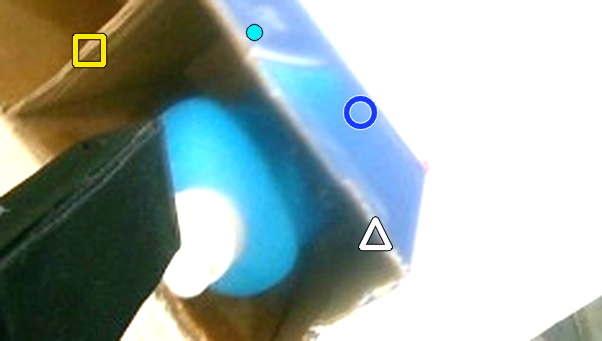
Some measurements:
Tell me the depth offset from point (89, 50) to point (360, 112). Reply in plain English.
7.1 cm, approximately.
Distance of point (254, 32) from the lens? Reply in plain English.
Roughly 23.0 cm.
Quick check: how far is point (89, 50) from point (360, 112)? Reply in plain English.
The distance is about 13.9 cm.
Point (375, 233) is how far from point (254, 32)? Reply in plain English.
approx 9.5 cm
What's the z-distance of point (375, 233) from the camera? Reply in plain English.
Its depth is about 21.9 cm.
